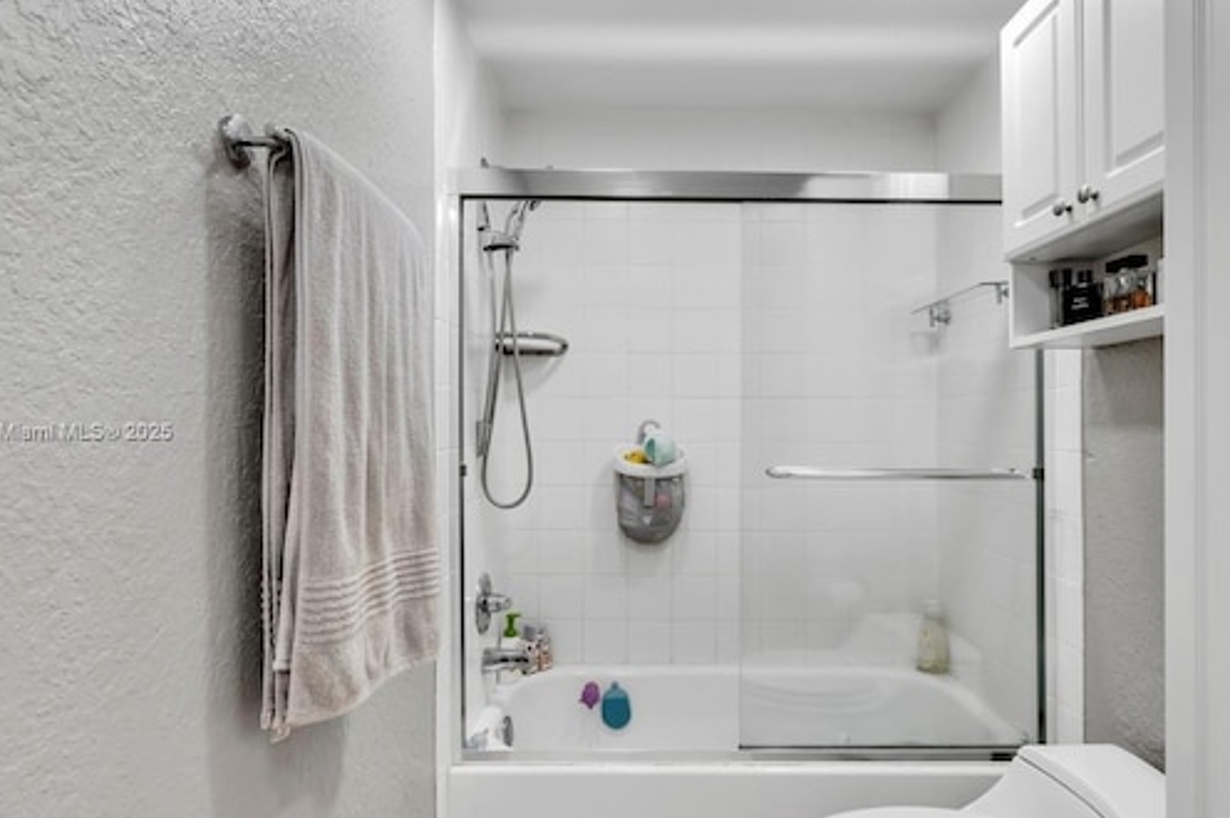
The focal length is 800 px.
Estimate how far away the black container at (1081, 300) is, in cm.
159.2
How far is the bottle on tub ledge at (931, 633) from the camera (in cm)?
200.8
